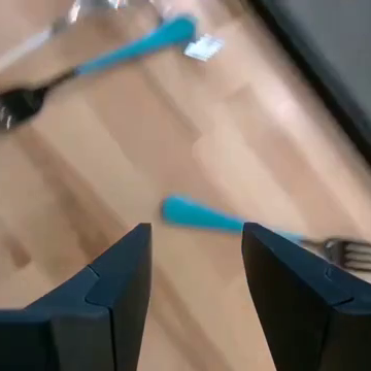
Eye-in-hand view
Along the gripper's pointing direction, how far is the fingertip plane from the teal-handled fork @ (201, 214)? 12.1 centimeters from the fingertips.
